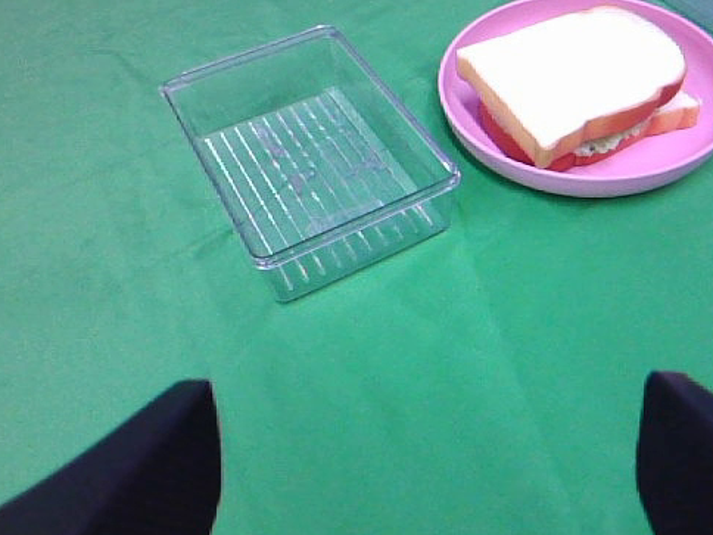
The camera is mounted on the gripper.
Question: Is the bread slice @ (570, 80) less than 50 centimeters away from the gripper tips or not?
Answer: yes

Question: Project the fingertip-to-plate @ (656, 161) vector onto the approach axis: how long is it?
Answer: 37.8 centimeters

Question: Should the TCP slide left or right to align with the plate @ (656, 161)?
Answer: right

